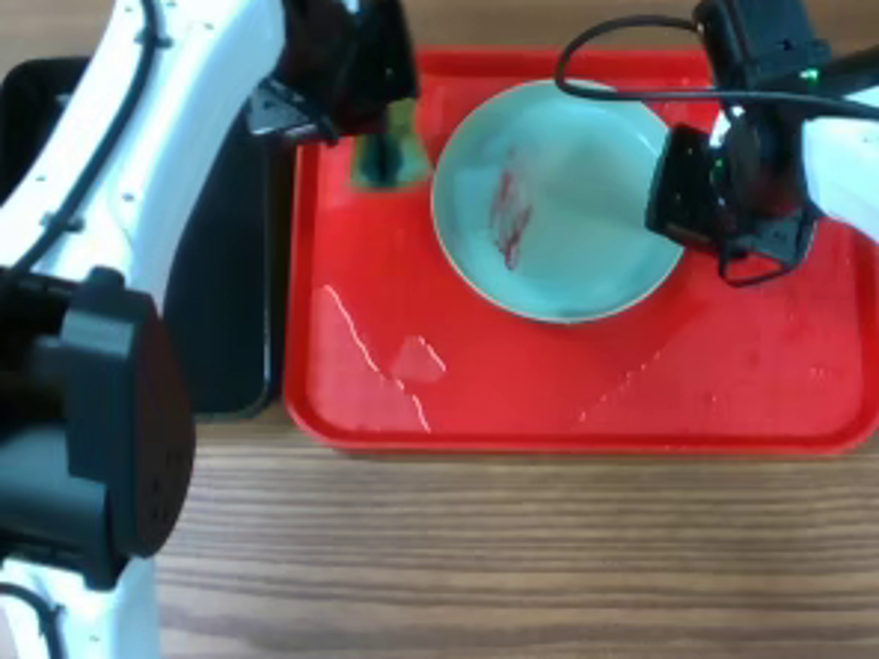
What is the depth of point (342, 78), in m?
0.75
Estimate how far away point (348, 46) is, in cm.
73.5
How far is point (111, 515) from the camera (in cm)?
51.0
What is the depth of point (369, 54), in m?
0.77
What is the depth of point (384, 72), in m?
0.77
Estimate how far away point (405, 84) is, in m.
0.76
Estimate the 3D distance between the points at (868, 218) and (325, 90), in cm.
30.4
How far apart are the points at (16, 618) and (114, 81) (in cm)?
22.9
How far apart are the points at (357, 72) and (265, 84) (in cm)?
6.0
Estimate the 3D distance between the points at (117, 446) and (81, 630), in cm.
12.0
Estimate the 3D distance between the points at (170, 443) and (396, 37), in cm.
32.3
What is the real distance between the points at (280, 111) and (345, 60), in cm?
6.0
